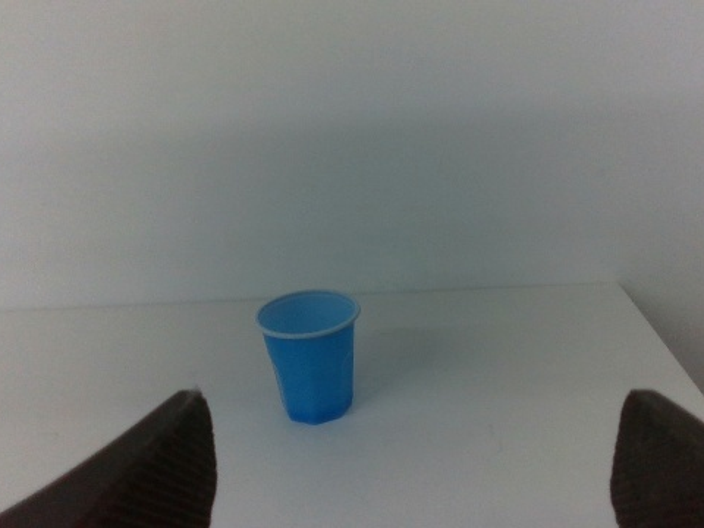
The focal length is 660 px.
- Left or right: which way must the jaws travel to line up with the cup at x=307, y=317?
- Left
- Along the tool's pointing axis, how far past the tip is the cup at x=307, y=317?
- 329 millimeters
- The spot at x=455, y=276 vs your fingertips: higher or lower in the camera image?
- Higher
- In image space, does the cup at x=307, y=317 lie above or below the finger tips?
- Above
